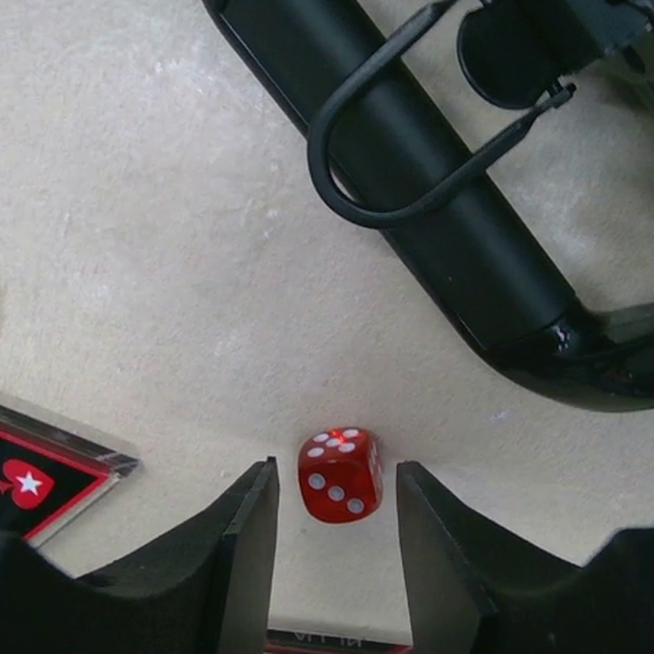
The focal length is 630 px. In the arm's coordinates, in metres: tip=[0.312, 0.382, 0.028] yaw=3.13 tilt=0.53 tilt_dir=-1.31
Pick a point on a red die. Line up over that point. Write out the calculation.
Red die: at (337, 459)
Going straight down, the gripper lands at: (337, 468)
Offset right in the picture ~ 0.001 m
Offset up in the picture ~ 0.002 m
Picture right, in the arm's axes = (cos(yaw), sin(yaw)) = (cos(3.13), sin(3.13)) = (-1.000, 0.012)
Picture up, in the arm's axes = (-sin(yaw), cos(yaw)) = (-0.012, -1.000)
Move = offset right * picture right + offset up * picture up = 0.001 * (-1.000, 0.012) + 0.002 * (-0.012, -1.000) = (-0.001, -0.002) m
New position = tip + move = (0.312, 0.382) + (-0.001, -0.002) = (0.311, 0.380) m
Length of the move = sqrt((-0.001)**2 + (-0.002)**2) = 0.002 m
Lined up already (within 0.02 m)? 0.002 < 0.02, so yes
